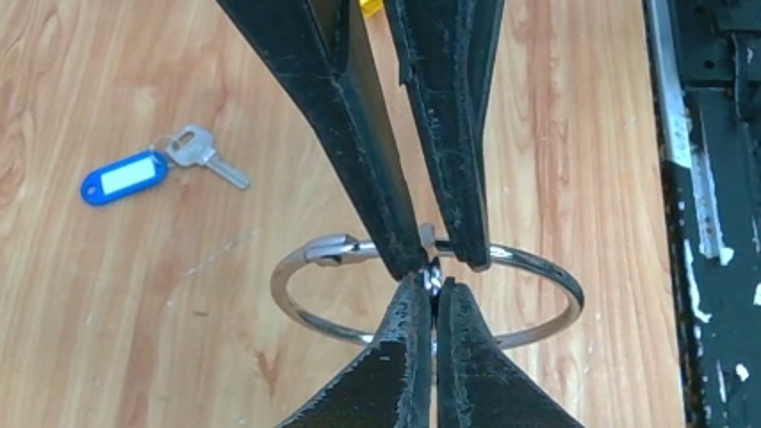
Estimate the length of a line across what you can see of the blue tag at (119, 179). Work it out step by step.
True size ≈ 4.8 cm
Opposite edges: (83, 193), (166, 162)
Apparent size = √((166 - 83)² + (193 - 162)²) = 89 px
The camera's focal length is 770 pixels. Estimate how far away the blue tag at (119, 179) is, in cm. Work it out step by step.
Distance = focal length · true size / apparent size = 770 · 4.8 / 89 = 41.5 cm
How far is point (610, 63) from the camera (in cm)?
45.9
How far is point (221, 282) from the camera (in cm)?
39.7
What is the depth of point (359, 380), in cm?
9.6
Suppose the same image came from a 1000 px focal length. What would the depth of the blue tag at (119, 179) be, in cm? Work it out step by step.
Distance = focal length · true size / apparent size = 1000 · 4.8 / 89 = 53.9 cm
